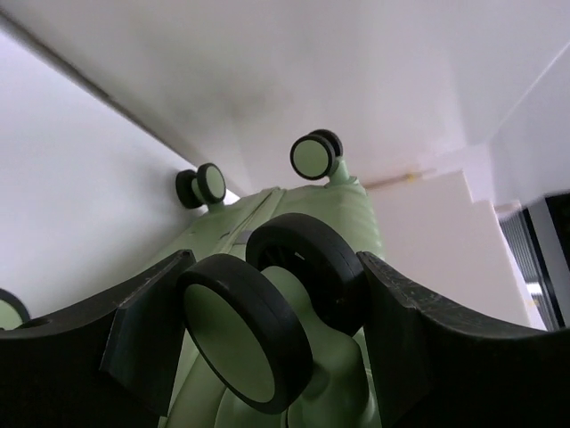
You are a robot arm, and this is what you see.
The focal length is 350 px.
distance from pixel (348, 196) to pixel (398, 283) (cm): 29.4
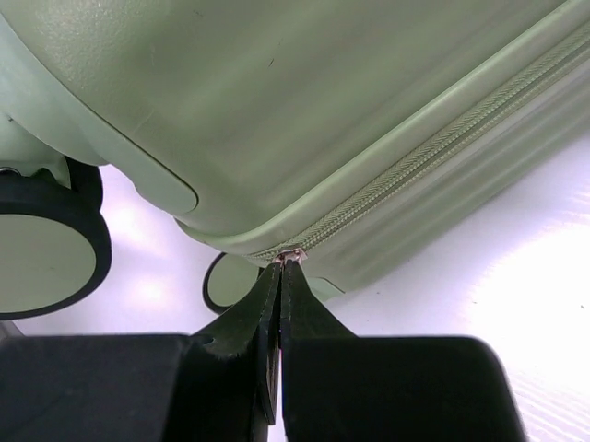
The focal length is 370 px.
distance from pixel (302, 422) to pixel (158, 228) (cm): 37.6
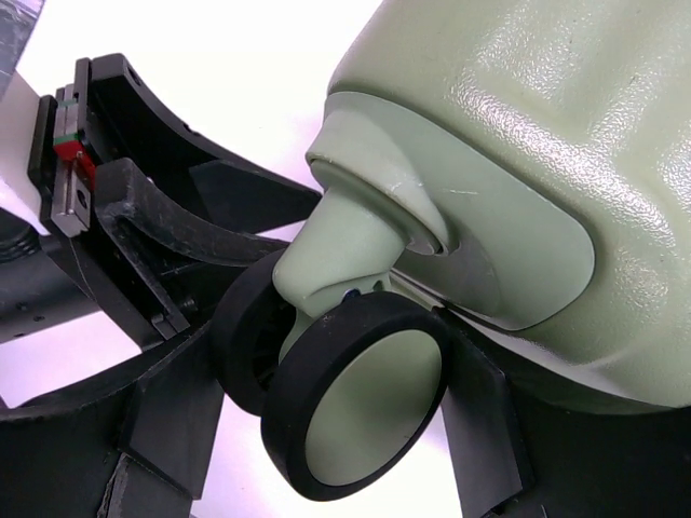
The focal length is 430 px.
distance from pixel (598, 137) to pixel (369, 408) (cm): 8.0
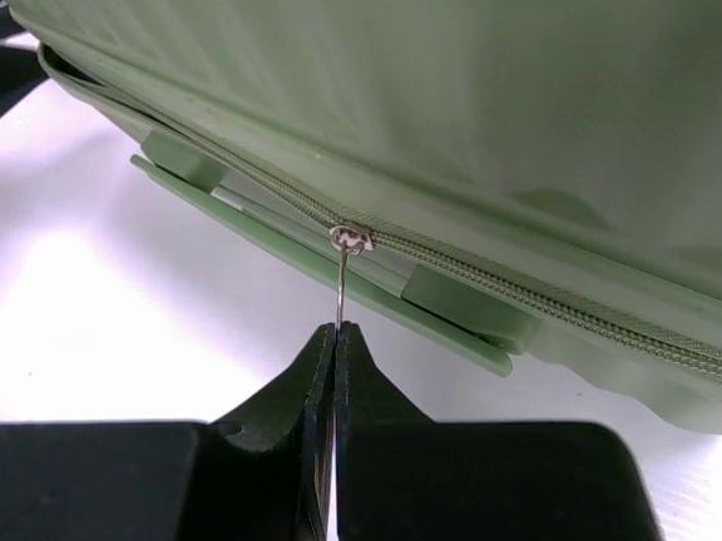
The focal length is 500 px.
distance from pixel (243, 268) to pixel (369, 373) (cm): 24.1
